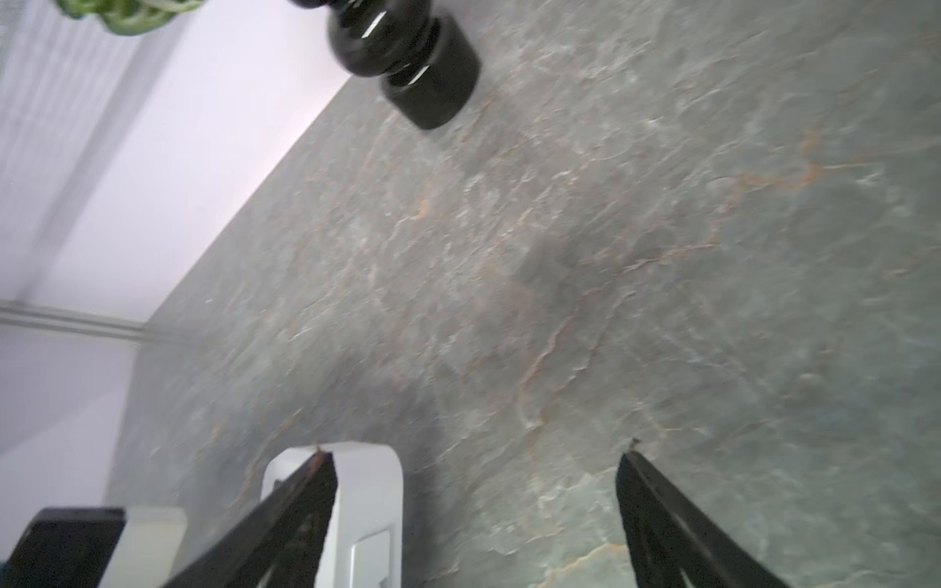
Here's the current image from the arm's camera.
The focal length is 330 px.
Input: Depth estimate for the black plant pot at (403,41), please. Answer in cm. Leave out the unit.
Output: 25.0
Input: From the wrist camera, does the black plant pot show up left or right of the gripper?
Output: left
